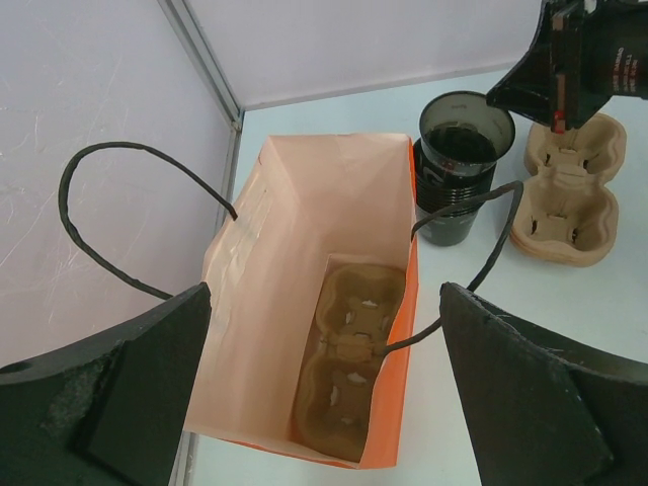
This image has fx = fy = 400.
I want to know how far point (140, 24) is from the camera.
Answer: I'd say 19.7 in.
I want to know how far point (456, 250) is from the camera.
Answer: I'd say 20.1 in.
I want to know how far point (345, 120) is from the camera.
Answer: I'd say 26.0 in.
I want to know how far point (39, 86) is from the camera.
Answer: I'd say 14.0 in.
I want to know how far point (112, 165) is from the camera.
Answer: I'd say 17.2 in.
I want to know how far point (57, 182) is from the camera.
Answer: I'd say 14.4 in.
